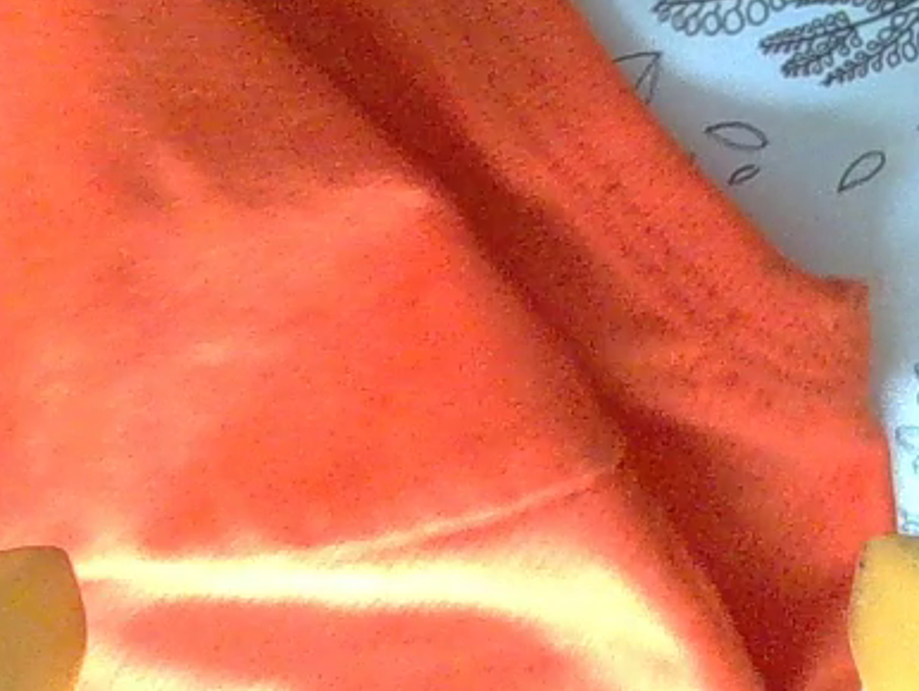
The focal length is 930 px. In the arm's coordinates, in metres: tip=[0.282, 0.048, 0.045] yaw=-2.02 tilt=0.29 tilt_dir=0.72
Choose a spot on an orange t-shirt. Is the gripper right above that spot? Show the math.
Orange t-shirt: at (189, 210)
Where the gripper would land: (504, 495)
Error right in the picture ≈ -0.040 m
Error up in the picture ≈ 0.031 m
Picture right, in the arm's axes = (cos(yaw), sin(yaw)) = (cos(-2.02), sin(-2.02)) = (-0.434, -0.901)
Picture up, in the arm's axes = (-sin(yaw), cos(yaw)) = (0.901, -0.434)
Move = error right × picture right + error up × picture up = -0.040 × (-0.434, -0.901) + 0.031 × (0.901, -0.434) = (0.045, 0.023) m
Goal = tip + move = (0.282, 0.048) + (0.045, 0.023) = (0.327, 0.071) m
Length of the move = √(0.045² + 0.023²) = 0.051 m
Lined up (within 0.02 m)? 0.051 ≥ 0.02, so no
